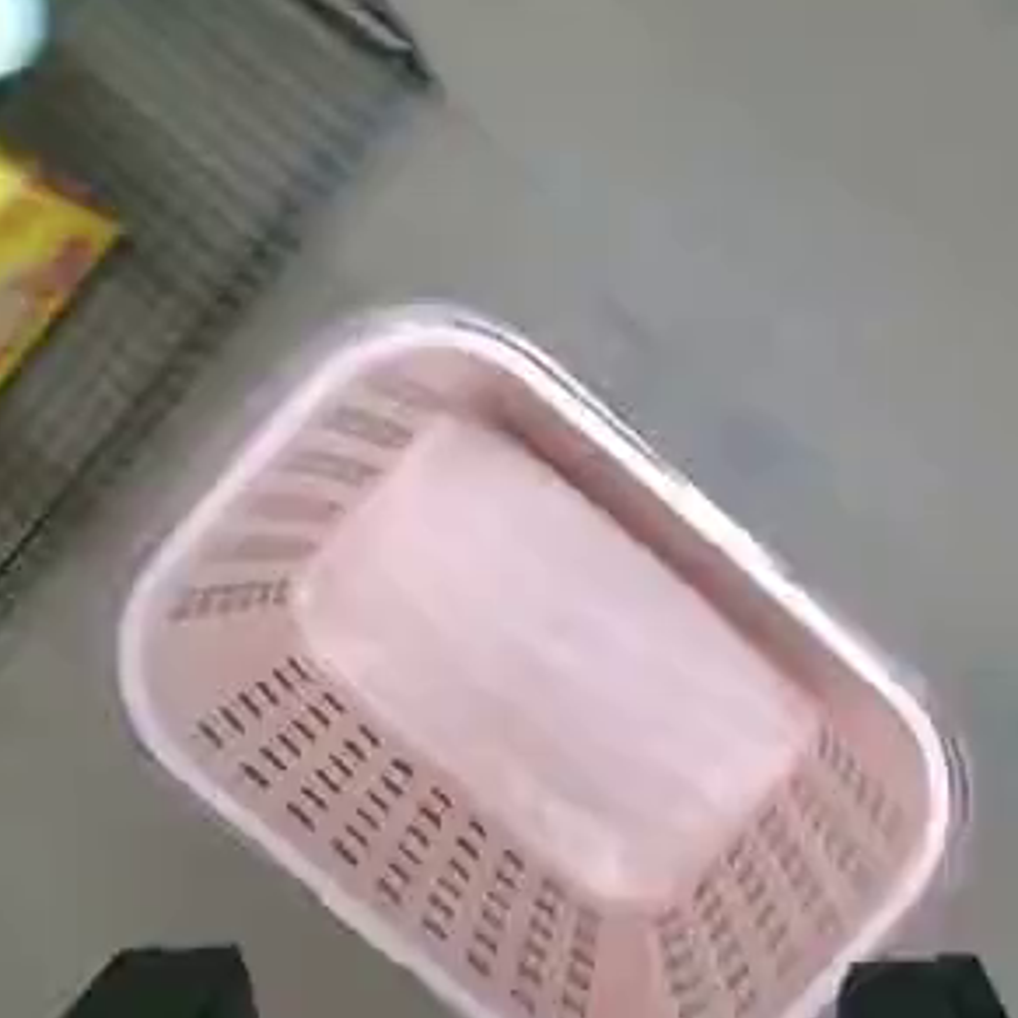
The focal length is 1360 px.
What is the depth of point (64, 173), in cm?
62.4
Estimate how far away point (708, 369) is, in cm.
64.0
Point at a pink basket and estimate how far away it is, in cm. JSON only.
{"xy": [453, 648], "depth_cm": 64.0}
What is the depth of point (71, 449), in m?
0.63
